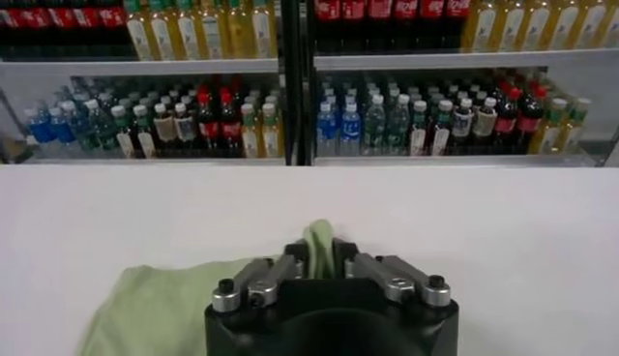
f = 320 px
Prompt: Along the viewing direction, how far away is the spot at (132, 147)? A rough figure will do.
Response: 110 centimetres.

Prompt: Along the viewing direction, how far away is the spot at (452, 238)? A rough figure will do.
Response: 23 centimetres.

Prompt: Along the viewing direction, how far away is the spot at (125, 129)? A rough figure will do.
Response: 108 centimetres.

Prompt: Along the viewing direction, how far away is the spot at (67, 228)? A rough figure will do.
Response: 24 centimetres.

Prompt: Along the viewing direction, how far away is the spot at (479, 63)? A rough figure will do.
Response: 90 centimetres.

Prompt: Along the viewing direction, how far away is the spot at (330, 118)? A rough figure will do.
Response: 101 centimetres.

